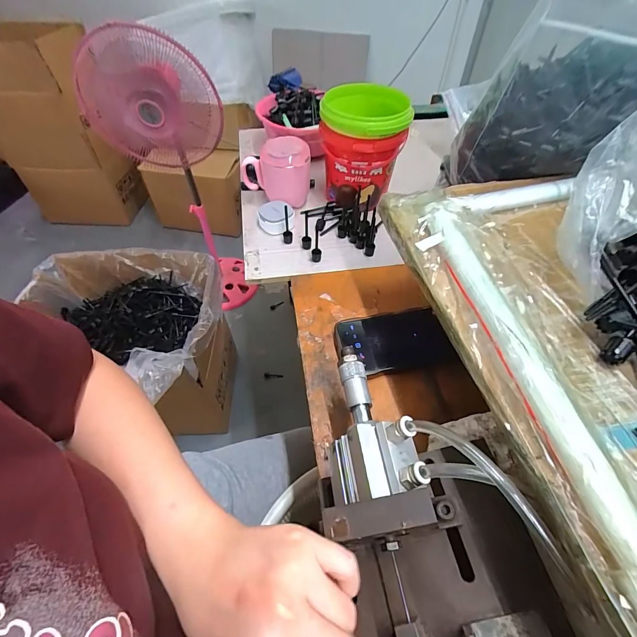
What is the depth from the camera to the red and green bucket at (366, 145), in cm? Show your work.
Edge pixels: (371, 82), (371, 207)
True size parallel to the image plane ~ 20.3 cm
Size in the image = 207 - 82 = 125 px
Focal length ~ 340 px
Distance = focal length * true size / size in the image = 340 * 20.3 / 125 = 55.2 cm
